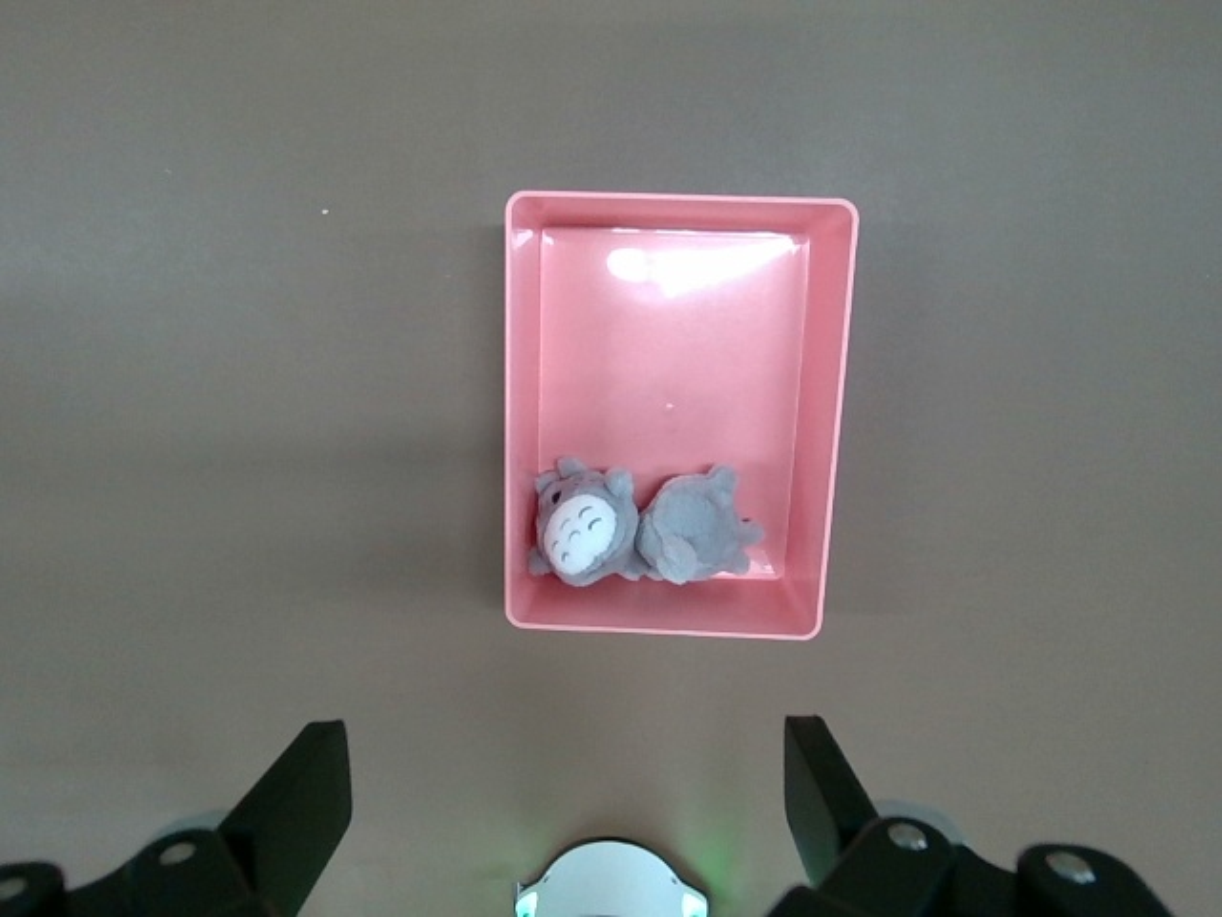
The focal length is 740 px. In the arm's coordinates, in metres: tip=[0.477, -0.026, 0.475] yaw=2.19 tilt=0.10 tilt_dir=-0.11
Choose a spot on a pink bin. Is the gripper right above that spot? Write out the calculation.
Pink bin: pixel (825, 423)
Spot straight below the gripper: (635, 424)
Error right in the picture ≈ 0.144 m
Error up in the picture ≈ 0.012 m
Picture right, in the arm's axes = (cos(yaw), sin(yaw)) = (cos(2.19), sin(2.19)) = (-0.580, 0.814)
Picture up, in the arm's axes = (-sin(yaw), cos(yaw)) = (-0.814, -0.580)
Move = error right · picture right + error up · picture up = 0.144 · (-0.580, 0.814) + 0.012 · (-0.814, -0.580) = (-0.093, 0.110) m
New position = tip + move = (0.477, -0.026) + (-0.093, 0.110) = (0.384, 0.084) m
Distance to move = √((-0.093)² + 0.110²) = 0.144 m
Lined up (within 0.02 m)? 0.144 ≥ 0.02, so no
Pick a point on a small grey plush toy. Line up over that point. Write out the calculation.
Small grey plush toy: pixel (577, 526)
Spot straight below the gripper: (635, 424)
Error right in the picture ≈ -0.042 m
Error up in the picture ≈ -0.069 m
Picture right, in the arm's axes = (cos(yaw), sin(yaw)) = (cos(2.19), sin(2.19)) = (-0.580, 0.814)
Picture up, in the arm's axes = (-sin(yaw), cos(yaw)) = (-0.814, -0.580)
Move = error right · picture right + error up · picture up = -0.042 · (-0.580, 0.814) + (-0.069) · (-0.814, -0.580) = (0.081, 0.006) m
New position = tip + move = (0.477, -0.026) + (0.081, 0.006) = (0.558, -0.020) m
Distance to move = √(0.081² + 0.006²) = 0.081 m
Lined up to begin with (within 0.02 m)? 0.081 ≥ 0.02, so no
